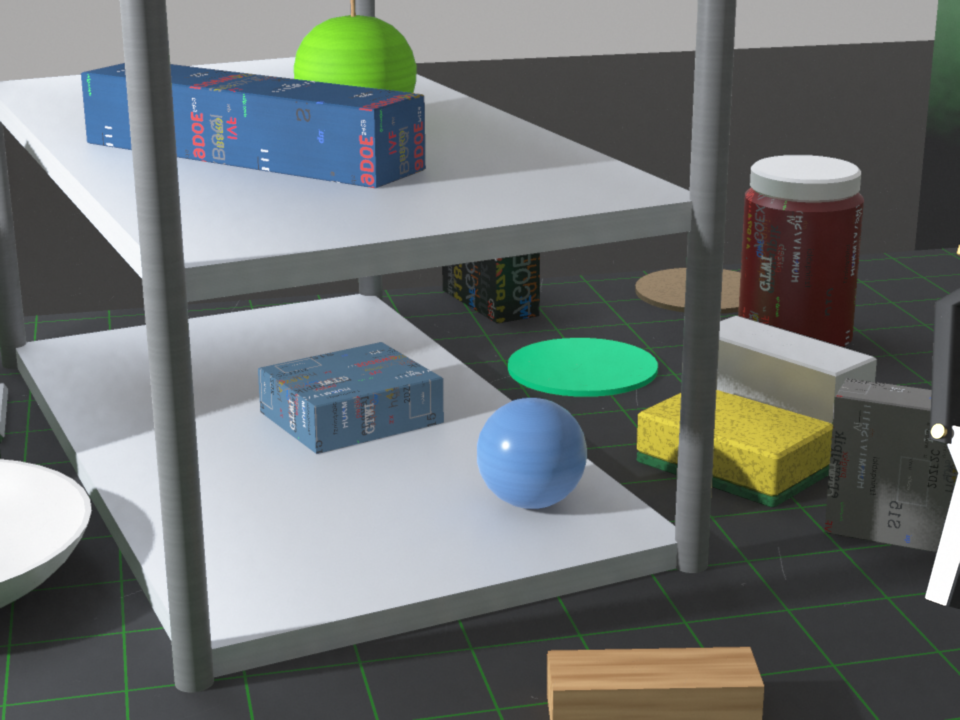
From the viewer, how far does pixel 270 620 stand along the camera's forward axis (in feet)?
2.394

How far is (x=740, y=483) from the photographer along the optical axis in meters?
0.878

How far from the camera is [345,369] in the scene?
0.944 m

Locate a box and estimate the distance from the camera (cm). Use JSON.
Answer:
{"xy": [350, 396], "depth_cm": 90.5}

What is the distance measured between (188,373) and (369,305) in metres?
0.495

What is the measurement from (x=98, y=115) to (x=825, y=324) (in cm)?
49.4

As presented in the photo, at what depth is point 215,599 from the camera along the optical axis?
29.45 inches

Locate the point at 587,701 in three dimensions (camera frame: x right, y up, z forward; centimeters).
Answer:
(4.4, -14.0, 66.3)

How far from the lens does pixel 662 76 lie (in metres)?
5.252

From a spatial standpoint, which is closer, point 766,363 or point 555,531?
point 555,531

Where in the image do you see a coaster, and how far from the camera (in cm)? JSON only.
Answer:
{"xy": [582, 367], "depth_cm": 105.6}

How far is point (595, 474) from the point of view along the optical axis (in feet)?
2.873

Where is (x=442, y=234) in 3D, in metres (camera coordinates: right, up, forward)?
(-0.016, 0.053, 0.690)

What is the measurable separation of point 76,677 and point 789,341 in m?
0.463

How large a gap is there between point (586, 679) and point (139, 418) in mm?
387

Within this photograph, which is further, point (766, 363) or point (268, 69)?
point (268, 69)

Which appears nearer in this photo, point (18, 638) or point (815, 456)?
point (18, 638)

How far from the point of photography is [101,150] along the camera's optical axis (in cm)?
83.8

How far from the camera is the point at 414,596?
75.0 centimetres
